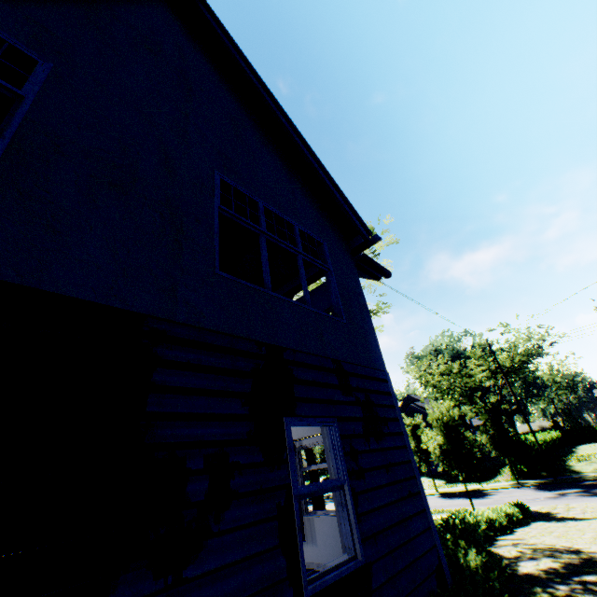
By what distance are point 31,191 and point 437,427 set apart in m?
22.6

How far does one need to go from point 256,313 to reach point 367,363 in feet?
8.75

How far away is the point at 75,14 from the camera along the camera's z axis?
13.4 ft

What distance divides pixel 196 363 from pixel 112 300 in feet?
3.18

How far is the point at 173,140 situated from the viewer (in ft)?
14.5

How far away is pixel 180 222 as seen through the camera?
12.4 ft

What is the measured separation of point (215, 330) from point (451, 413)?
67.1 ft

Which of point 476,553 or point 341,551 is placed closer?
point 476,553

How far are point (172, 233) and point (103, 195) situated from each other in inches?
30.0

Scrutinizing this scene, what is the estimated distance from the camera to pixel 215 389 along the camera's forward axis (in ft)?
10.1

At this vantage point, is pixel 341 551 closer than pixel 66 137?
No

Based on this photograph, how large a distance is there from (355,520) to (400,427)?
2.21 metres

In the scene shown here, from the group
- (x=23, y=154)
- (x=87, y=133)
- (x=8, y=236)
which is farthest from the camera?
(x=87, y=133)

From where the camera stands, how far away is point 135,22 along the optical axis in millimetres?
5117

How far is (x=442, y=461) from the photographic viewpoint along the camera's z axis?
60.0 ft

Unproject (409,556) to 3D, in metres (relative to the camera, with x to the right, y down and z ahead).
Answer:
(1.53, 3.53, 4.09)

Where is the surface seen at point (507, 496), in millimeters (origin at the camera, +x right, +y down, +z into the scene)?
(14601, 13821, 20812)

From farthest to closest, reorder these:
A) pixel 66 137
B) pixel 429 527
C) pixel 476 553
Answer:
pixel 476 553
pixel 429 527
pixel 66 137

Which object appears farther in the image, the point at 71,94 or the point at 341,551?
the point at 341,551

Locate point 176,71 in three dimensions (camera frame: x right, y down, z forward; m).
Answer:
(-2.20, -4.10, 5.39)

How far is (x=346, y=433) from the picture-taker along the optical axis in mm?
4281

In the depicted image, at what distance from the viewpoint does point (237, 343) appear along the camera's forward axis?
3.55m

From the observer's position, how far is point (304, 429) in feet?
27.3
